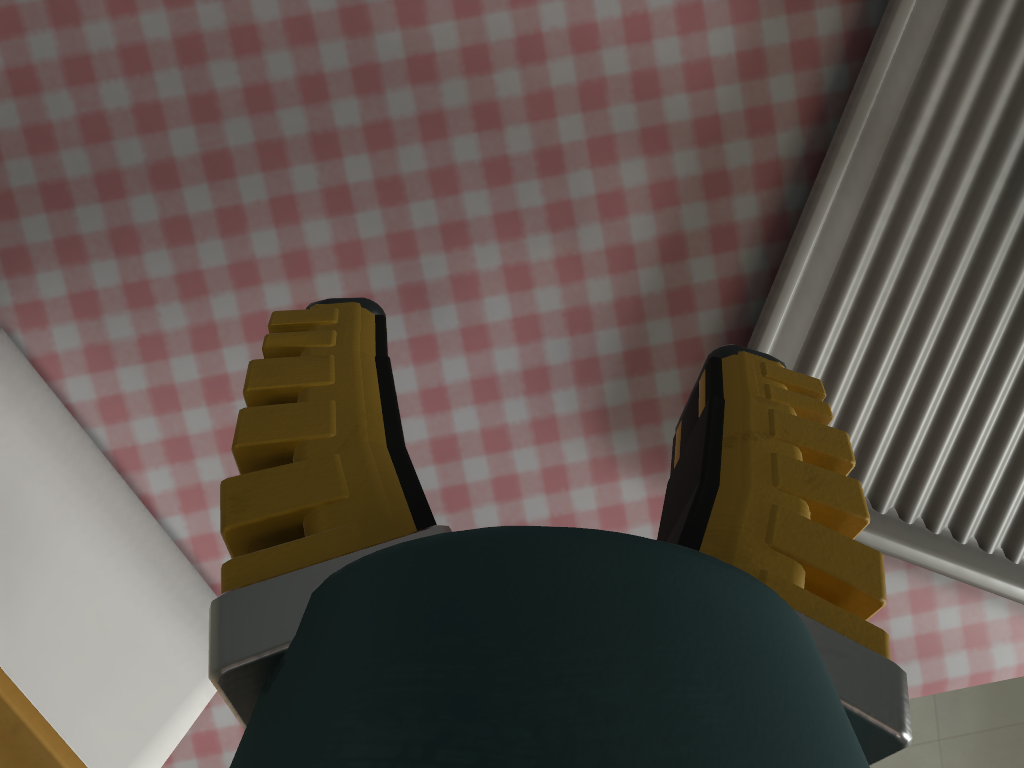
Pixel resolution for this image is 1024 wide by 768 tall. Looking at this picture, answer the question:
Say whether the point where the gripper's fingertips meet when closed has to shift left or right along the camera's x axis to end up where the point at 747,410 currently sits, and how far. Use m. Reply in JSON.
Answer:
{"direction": "right", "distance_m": 0.039}

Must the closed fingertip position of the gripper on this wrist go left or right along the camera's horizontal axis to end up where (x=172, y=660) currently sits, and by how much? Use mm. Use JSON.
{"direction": "left", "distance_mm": 154}

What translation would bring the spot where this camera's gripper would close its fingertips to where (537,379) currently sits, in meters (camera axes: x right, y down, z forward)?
(0.006, -0.004, 0.125)

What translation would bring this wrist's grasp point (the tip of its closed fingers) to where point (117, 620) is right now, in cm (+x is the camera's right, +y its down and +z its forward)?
(-16.9, 9.5, 7.6)

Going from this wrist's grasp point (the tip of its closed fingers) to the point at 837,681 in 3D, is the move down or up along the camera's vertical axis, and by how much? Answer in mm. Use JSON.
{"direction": "down", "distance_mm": 31}

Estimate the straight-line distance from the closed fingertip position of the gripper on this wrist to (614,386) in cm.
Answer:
13.5

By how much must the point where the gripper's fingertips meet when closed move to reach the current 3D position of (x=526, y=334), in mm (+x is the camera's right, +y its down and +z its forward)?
(0, -27, 123)

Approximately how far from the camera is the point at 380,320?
0.108 meters

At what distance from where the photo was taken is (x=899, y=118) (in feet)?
0.768

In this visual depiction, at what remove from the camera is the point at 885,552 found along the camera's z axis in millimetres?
226

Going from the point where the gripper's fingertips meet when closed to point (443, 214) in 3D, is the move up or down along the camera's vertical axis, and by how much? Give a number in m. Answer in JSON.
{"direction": "up", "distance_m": 0.086}

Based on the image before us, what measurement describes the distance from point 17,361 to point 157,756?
190 millimetres

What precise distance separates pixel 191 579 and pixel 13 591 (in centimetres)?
7.6

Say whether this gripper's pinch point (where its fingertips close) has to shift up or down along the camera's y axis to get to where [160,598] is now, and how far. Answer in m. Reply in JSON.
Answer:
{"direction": "down", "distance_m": 0.097}

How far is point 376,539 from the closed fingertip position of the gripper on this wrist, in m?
0.064

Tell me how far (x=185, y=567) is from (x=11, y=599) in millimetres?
76

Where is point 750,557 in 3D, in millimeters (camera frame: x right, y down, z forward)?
(34, 24, 66)

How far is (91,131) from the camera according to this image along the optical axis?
0.227 m

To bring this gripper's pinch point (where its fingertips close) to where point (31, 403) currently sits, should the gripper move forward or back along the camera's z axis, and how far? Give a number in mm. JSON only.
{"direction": "forward", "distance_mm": 102}

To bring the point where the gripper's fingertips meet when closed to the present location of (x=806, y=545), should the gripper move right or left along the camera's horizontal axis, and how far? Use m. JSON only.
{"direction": "right", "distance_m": 0.035}
